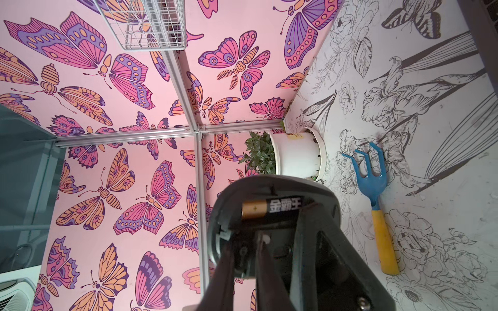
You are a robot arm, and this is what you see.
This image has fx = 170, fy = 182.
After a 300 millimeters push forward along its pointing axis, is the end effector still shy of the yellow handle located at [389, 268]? No
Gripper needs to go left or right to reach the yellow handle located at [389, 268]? Right, judging by the image.
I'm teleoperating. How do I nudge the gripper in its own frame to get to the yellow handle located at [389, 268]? Go 251 millimeters right, 215 millimeters down and 127 millimeters forward.
